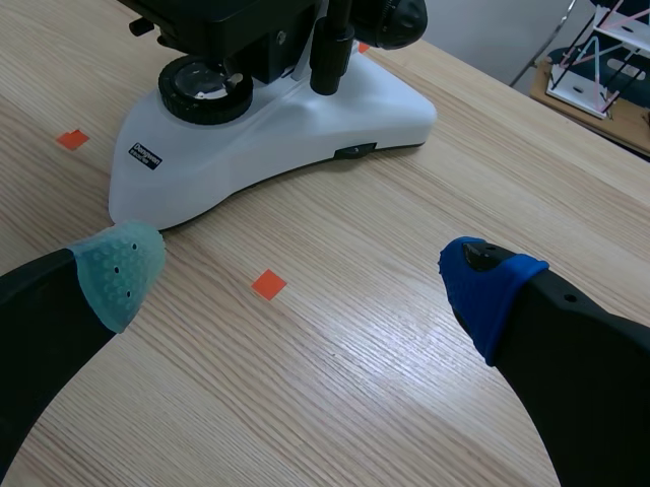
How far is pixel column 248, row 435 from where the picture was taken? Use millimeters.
251 millimetres
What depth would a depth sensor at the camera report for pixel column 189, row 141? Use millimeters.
275 millimetres
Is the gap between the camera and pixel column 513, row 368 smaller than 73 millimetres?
nope
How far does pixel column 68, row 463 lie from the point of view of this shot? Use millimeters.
227 millimetres
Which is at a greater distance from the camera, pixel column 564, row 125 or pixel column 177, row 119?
pixel column 564, row 125
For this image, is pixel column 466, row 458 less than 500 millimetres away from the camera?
yep
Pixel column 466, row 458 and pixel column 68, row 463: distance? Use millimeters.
249 millimetres
